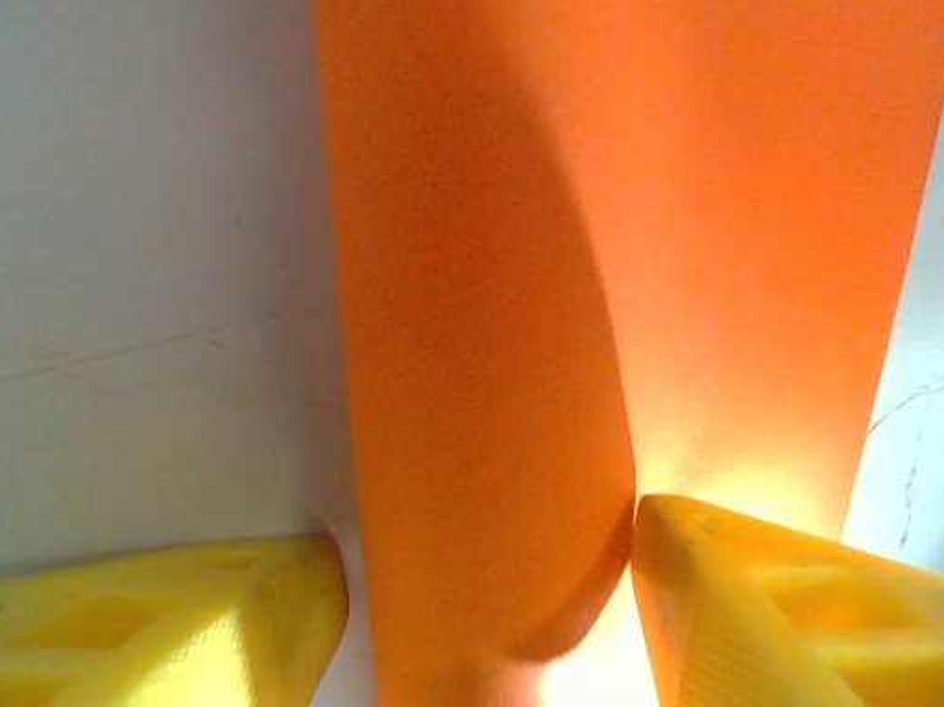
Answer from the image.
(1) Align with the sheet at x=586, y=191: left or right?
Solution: right
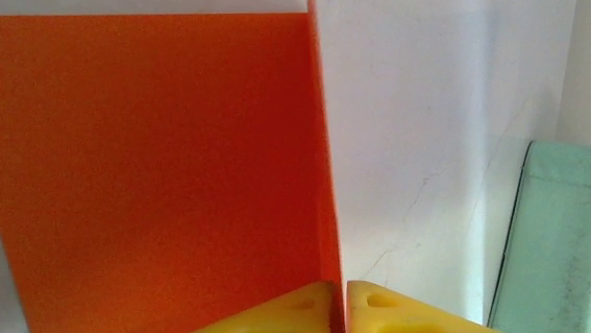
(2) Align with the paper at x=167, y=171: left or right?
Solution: left
